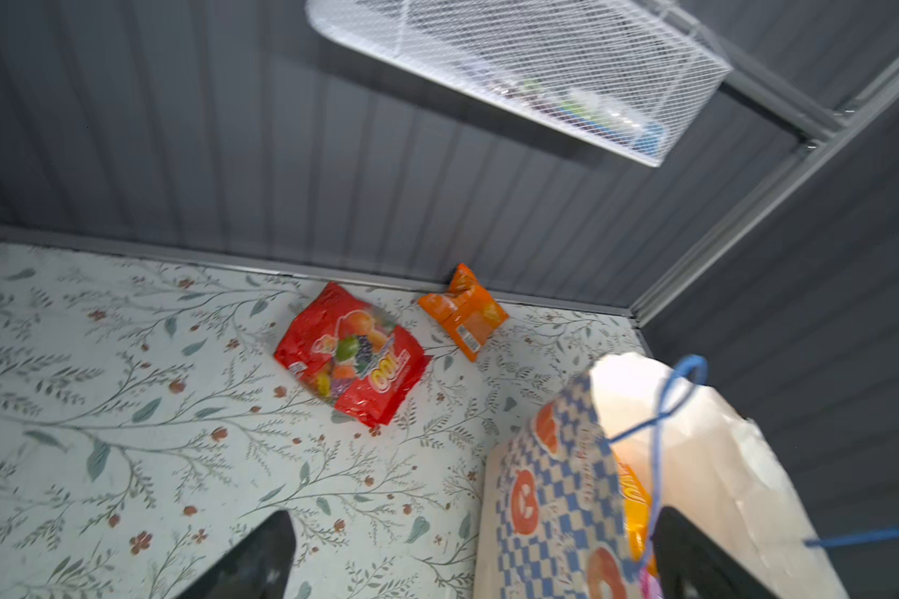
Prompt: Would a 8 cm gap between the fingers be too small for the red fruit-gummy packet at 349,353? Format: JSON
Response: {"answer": true}

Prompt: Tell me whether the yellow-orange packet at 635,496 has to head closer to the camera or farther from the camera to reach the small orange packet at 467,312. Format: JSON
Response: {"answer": "farther"}

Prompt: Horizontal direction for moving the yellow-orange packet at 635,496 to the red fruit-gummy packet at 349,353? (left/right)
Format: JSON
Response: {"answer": "left"}

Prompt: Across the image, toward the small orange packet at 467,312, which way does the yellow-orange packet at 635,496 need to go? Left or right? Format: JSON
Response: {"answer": "left"}

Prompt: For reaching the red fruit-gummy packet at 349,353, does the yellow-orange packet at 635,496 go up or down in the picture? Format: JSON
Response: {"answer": "up"}

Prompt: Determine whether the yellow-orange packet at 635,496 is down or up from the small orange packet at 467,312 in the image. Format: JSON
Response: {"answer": "down"}

